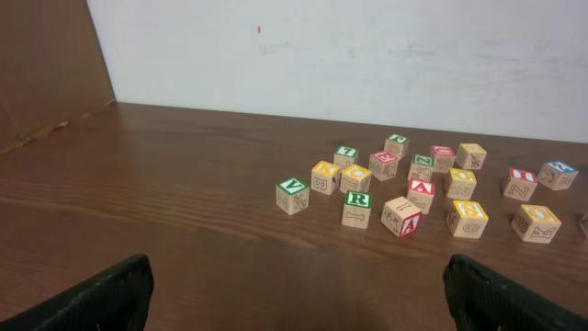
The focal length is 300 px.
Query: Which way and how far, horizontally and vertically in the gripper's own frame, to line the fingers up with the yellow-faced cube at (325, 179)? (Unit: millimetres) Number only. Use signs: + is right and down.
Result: 39, 115
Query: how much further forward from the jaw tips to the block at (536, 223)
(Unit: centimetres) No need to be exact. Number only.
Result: 19
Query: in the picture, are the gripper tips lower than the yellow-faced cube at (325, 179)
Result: yes
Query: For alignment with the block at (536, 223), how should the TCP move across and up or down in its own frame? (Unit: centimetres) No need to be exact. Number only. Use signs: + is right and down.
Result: 26, 12
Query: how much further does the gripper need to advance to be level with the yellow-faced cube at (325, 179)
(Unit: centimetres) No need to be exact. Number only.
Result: 27
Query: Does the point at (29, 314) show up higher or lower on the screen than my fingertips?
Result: lower
